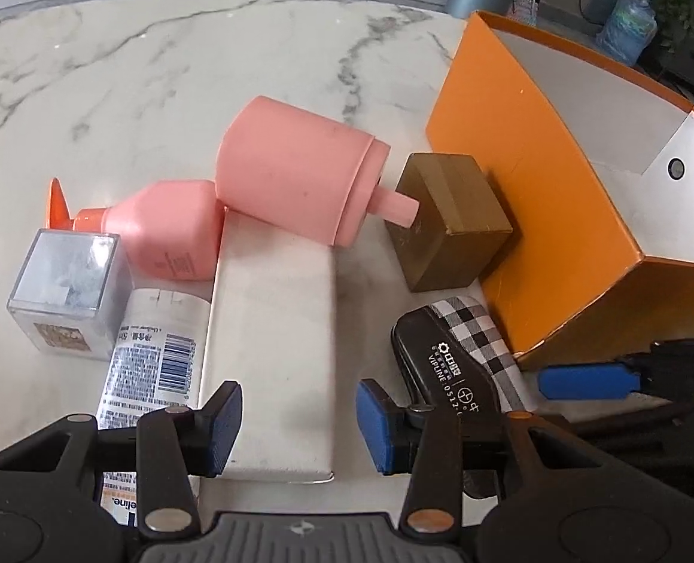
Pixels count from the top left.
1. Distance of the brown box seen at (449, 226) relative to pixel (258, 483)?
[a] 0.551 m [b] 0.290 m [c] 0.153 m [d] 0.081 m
c
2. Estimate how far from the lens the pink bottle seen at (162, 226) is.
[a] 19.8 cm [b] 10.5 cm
a
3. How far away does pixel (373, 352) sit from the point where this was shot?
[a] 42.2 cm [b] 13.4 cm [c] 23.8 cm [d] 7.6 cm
c
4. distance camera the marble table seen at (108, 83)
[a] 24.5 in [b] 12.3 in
b
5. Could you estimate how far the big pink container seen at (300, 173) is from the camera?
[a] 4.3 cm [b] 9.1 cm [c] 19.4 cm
c
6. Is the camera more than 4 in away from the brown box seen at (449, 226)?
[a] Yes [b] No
a
